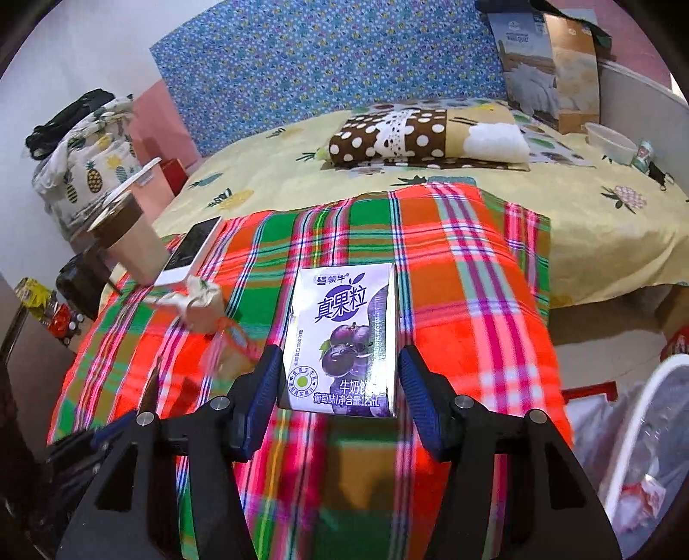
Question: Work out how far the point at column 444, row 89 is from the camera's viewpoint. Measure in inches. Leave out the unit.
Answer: 35.6

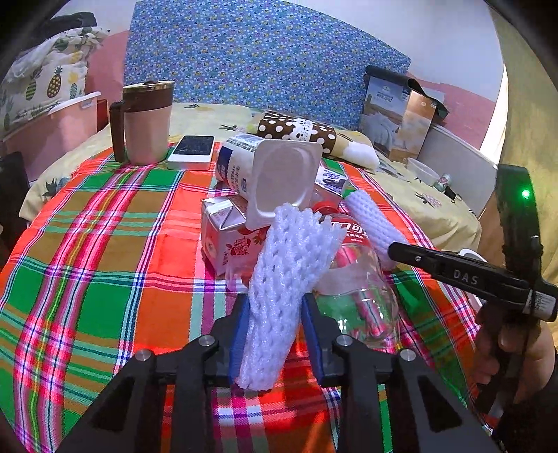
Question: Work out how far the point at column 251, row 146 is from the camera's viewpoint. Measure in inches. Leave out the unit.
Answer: 5.1

